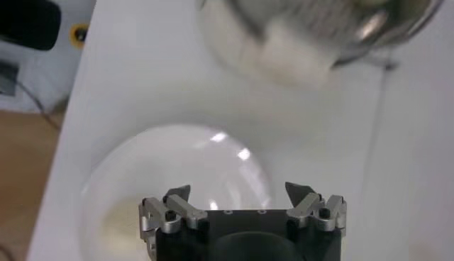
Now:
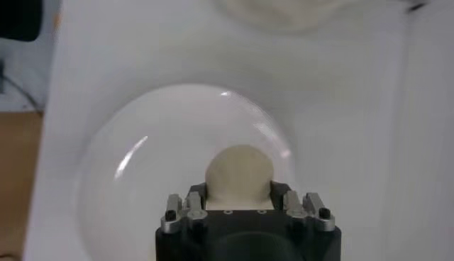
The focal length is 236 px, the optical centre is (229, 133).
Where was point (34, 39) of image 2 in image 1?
[49, 49]
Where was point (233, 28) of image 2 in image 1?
[230, 77]
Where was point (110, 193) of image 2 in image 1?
[107, 213]
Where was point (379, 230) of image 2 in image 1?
out of view
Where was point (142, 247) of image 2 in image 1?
out of view
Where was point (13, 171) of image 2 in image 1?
[10, 167]
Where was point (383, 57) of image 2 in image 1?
[360, 111]
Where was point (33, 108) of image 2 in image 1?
[39, 111]
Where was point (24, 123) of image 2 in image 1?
[27, 121]
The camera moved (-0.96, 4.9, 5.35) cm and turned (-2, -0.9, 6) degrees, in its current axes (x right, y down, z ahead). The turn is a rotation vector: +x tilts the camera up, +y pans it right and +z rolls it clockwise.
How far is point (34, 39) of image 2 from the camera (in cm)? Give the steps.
Same point in image 1: (49, 49)
Lens distortion: small
With the camera's turn undone = (49, 49) rotated by (2, 0.9, -6) degrees = (45, 60)
Disparity in y = 60 − 39 = 21 px
Pixels from centre = 60 − 133 = -73 px
Depth = (focal length × move down − pixels from centre × move ahead) / disparity = (236 × 4.9 − (-73) × 5.35) / 21 = (1156.4 − (-390.55)) / 21 = 1546.95 / 21 = 73.7 cm
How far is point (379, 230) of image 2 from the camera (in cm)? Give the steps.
Same point in image 1: out of view, so can't triangulate
Depth ≈ 43.9 cm
